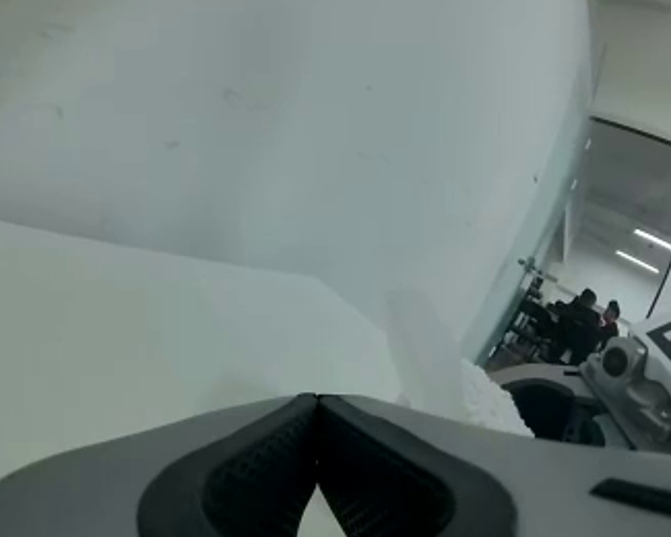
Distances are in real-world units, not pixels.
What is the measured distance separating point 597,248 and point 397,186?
12.117 ft

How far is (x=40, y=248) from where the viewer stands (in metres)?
0.19

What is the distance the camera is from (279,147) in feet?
1.34

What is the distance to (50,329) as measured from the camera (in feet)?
0.46

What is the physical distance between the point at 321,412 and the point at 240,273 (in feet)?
0.91

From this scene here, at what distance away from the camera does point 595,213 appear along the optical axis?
2.96m

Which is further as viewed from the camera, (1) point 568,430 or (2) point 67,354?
(1) point 568,430

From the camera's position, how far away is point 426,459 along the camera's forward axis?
6.7 cm

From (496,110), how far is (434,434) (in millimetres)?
999

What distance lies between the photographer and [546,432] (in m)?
0.18

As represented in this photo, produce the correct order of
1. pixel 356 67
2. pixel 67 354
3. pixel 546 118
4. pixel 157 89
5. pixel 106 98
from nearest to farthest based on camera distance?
pixel 67 354, pixel 106 98, pixel 157 89, pixel 356 67, pixel 546 118

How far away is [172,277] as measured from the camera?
269mm

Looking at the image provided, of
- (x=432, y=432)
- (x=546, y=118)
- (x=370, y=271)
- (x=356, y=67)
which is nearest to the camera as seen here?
(x=432, y=432)

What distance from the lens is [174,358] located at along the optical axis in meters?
0.19

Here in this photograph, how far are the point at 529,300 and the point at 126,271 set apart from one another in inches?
149.29

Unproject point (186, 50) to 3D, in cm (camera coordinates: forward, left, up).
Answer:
(27.0, 16.0, 23.6)

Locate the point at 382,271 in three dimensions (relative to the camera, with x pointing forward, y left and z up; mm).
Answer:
(746, -114, -8)

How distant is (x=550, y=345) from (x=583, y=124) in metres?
2.35

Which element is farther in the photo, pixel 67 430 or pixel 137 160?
pixel 137 160

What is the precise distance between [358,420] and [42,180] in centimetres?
35.9

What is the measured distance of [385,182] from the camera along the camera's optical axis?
60.2 cm

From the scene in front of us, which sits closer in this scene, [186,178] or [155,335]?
[155,335]

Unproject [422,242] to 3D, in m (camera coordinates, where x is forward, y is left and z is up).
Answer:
(0.820, -0.232, 0.067)
